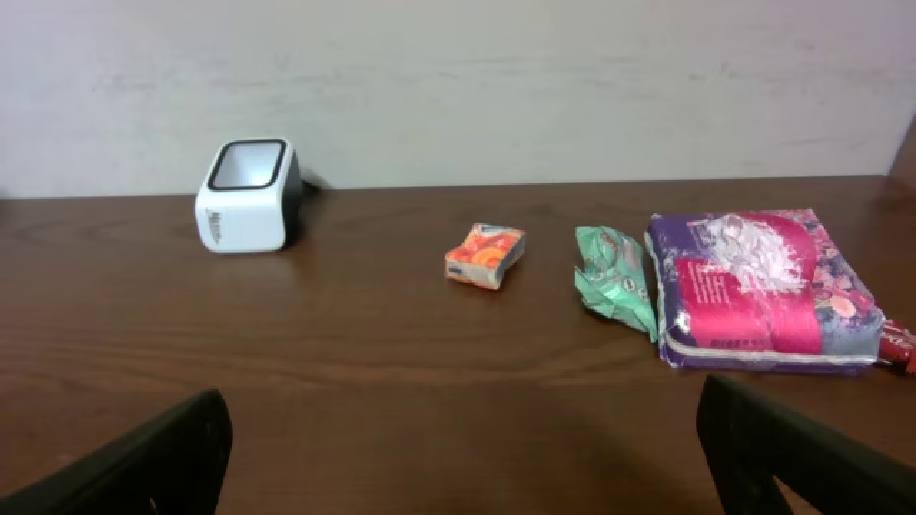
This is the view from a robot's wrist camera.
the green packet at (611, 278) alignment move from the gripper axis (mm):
120 right and 93 down
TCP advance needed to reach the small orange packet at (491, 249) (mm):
307
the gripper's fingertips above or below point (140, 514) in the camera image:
above
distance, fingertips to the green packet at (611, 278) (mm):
291
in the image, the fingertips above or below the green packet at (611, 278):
below
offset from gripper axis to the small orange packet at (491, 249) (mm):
32 right and 95 down
